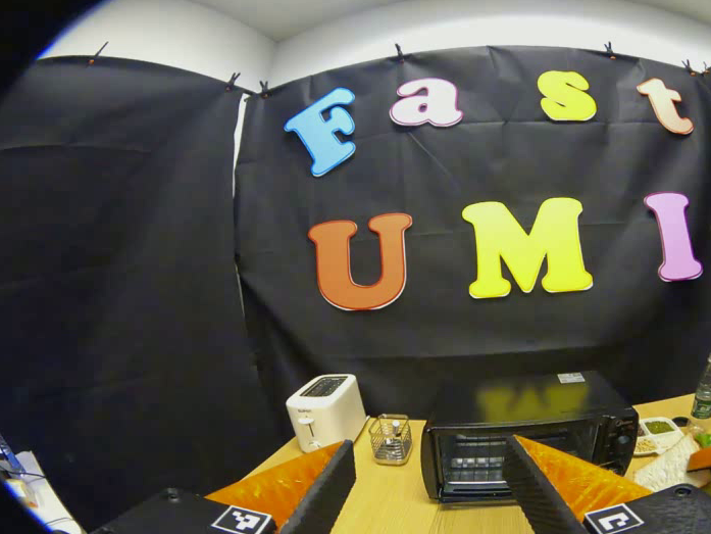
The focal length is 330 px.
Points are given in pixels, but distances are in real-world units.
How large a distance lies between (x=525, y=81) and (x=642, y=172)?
51.9cm

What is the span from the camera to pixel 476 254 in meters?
0.851

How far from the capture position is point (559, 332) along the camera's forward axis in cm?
72.7

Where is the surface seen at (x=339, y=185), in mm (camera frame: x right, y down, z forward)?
(-62, -300, 1035)

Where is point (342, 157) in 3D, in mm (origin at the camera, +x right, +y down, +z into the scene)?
(-60, -415, 1045)

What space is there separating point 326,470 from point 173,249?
37.22 inches

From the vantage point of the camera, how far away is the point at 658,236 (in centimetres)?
62.5

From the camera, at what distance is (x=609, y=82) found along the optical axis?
28.10 inches

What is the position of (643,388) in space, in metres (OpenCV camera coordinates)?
(0.811, 0.386, 0.599)

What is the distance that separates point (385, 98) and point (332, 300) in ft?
2.644

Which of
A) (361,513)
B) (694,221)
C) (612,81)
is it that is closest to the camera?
(361,513)

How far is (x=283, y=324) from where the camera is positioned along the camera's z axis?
1024 millimetres

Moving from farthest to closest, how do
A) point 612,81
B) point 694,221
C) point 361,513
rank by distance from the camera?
point 612,81, point 694,221, point 361,513

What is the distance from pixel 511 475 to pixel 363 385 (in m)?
0.864

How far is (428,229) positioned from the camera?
912 mm

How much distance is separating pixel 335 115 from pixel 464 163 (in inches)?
20.53

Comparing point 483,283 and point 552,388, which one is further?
point 483,283

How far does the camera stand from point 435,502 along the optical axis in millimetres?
422

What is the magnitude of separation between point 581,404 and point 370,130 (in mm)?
1051

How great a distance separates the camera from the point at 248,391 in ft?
3.167

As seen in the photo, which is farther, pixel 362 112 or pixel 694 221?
pixel 362 112

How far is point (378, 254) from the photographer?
95.3cm

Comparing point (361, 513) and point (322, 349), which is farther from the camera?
point (322, 349)
